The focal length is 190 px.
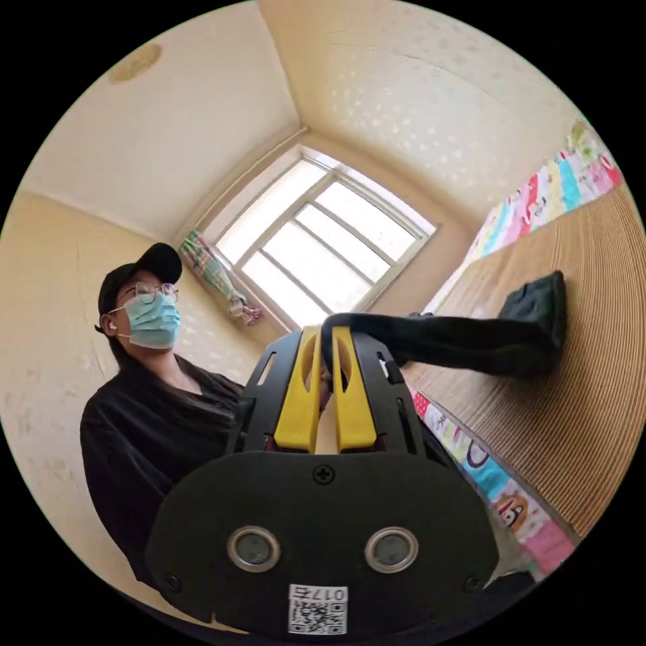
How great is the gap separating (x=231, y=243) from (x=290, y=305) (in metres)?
1.24

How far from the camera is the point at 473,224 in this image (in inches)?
55.79

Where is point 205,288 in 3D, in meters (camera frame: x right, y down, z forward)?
(-1.448, -0.506, 2.022)

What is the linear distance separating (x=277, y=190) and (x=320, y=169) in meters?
0.63

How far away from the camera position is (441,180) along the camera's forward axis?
130.8 cm

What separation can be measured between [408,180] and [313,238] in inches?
50.78

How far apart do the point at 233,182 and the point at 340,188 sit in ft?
4.68

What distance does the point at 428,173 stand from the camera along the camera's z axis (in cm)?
134.3

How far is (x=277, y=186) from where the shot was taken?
2071 mm

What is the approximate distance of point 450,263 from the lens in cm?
160.3

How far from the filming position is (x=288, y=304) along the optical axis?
6.700ft

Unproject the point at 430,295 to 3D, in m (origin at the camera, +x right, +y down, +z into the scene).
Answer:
(1.044, -0.342, 1.681)

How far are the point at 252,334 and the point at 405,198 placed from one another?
2245 millimetres

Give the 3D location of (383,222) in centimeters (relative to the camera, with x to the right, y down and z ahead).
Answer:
(68.6, -123.1, 191.6)

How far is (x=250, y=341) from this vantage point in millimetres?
1992

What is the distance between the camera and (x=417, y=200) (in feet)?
5.31

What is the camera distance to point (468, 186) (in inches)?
44.03

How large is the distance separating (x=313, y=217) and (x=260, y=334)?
149.9cm
